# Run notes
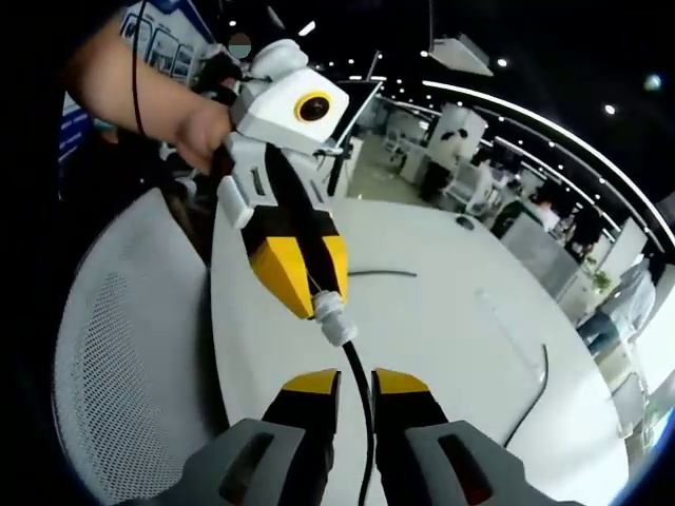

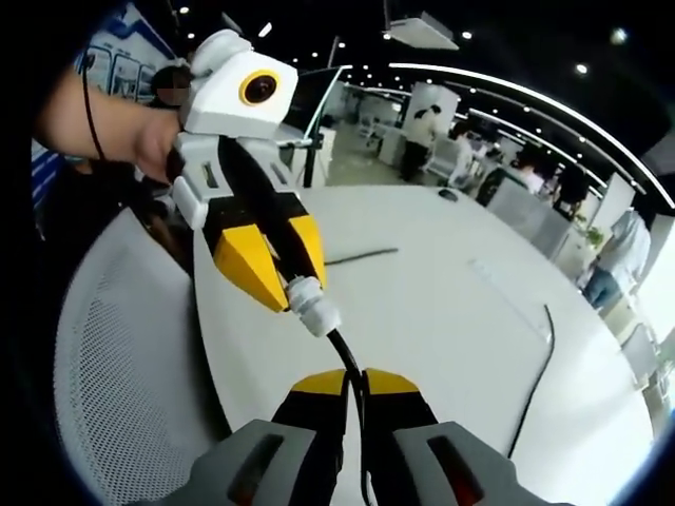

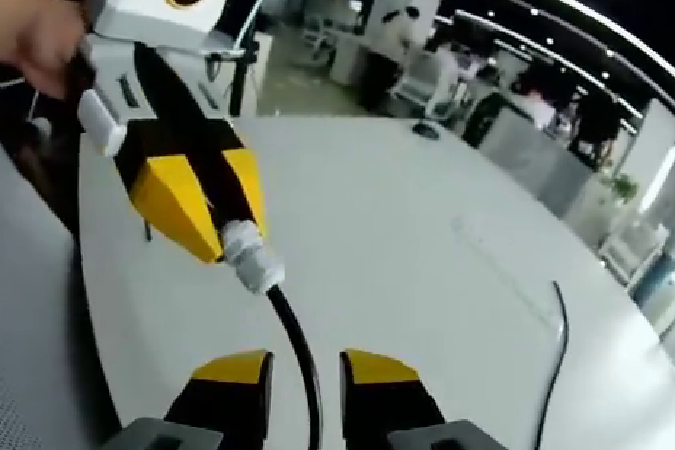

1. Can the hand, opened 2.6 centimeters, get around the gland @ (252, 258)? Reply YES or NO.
YES
